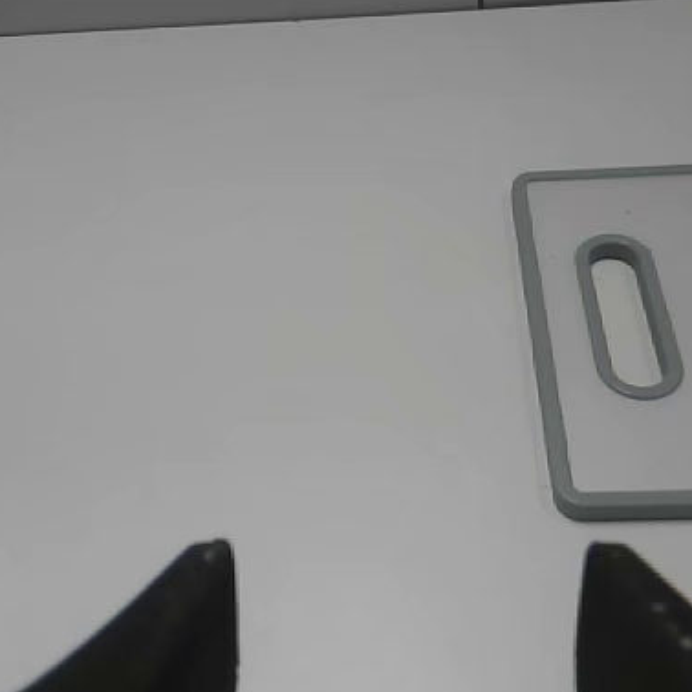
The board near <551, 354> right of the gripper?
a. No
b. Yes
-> b.
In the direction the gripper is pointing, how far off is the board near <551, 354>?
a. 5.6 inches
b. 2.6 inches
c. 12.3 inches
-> c.
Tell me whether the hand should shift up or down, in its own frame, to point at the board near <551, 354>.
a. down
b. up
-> a.
